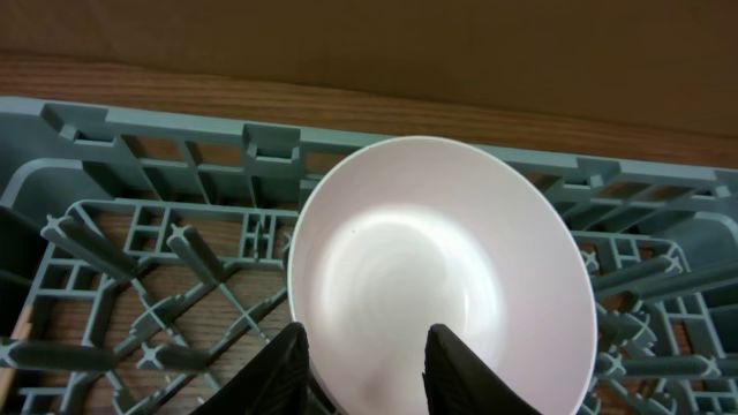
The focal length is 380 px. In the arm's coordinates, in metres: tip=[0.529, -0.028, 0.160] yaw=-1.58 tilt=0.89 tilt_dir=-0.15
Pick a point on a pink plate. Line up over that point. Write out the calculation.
Pink plate: at (434, 242)
Spot straight below the gripper: (323, 369)
Error right in the image ≈ 0.045 m
Error up in the image ≈ 0.054 m
Image right, in the arm's axes = (cos(yaw), sin(yaw)) = (cos(-1.58), sin(-1.58)) = (-0.009, -1.000)
Image up, in the arm's axes = (-sin(yaw), cos(yaw)) = (1.000, -0.009)
Move = error right · image right + error up · image up = 0.045 · (-0.009, -1.000) + 0.054 · (1.000, -0.009) = (0.054, -0.045) m
Target = tip + move = (0.529, -0.028) + (0.054, -0.045) = (0.583, -0.073) m
Distance to move = √(0.054² + (-0.045)²) = 0.070 m
Lined up before moving (within 0.02 m)? 0.070 ≥ 0.02, so no
